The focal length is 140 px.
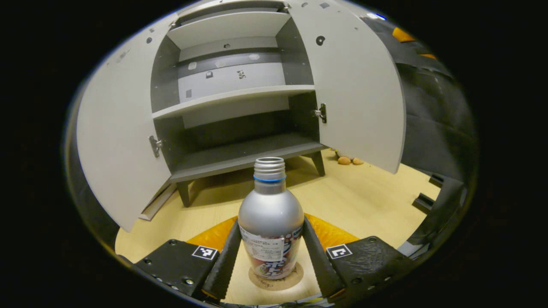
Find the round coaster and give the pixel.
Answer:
(276, 283)

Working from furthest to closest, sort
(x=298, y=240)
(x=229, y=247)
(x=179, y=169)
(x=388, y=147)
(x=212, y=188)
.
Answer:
(x=212, y=188) > (x=179, y=169) > (x=388, y=147) > (x=298, y=240) > (x=229, y=247)

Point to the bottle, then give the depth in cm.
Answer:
(270,222), 9.0 cm

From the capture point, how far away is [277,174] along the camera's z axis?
10.1 cm

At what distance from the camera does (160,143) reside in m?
0.248

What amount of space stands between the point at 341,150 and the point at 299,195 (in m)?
0.172

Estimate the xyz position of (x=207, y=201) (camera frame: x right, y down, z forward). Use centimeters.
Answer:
(-20.6, 15.9, 37.1)

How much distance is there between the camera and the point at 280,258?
0.309 ft

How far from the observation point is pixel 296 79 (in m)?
0.436

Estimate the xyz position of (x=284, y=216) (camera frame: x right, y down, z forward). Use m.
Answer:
(0.008, 0.051, 0.094)

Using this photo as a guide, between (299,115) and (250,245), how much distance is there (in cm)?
46.3

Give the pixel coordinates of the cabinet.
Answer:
(240, 102)

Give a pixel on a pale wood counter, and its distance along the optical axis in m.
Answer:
(364, 201), 0.275 m

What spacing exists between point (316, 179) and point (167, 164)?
1.430 feet

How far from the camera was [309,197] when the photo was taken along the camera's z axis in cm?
33.6

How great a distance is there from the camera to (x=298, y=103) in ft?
1.455

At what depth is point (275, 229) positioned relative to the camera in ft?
0.288

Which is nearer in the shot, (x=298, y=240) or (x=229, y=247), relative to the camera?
(x=229, y=247)

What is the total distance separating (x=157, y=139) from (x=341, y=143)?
0.445 m

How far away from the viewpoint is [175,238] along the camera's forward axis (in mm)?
220
